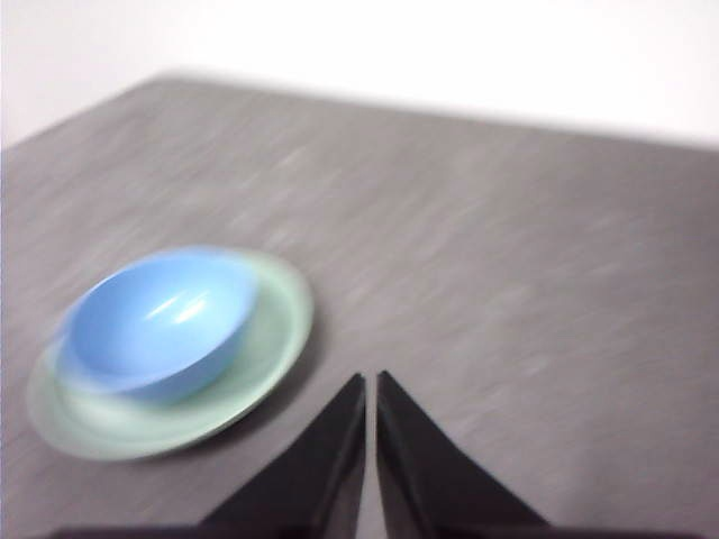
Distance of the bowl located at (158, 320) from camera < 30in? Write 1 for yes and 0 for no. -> 1
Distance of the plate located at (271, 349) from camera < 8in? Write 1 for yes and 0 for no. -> 0
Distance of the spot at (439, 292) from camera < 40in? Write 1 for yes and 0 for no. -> 1
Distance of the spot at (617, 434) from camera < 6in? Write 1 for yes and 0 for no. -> 0
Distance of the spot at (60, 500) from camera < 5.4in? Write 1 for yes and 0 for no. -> 0
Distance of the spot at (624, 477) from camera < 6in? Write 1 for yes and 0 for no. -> 0
